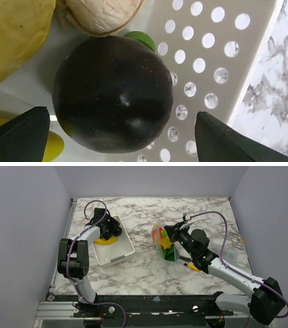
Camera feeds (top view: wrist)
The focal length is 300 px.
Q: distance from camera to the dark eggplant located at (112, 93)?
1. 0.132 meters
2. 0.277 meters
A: 1
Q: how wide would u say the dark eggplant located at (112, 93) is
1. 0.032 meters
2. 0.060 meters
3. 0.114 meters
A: 2
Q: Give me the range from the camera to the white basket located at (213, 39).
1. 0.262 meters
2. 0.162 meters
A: 2
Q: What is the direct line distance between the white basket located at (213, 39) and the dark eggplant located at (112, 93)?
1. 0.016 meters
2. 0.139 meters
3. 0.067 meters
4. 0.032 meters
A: 3
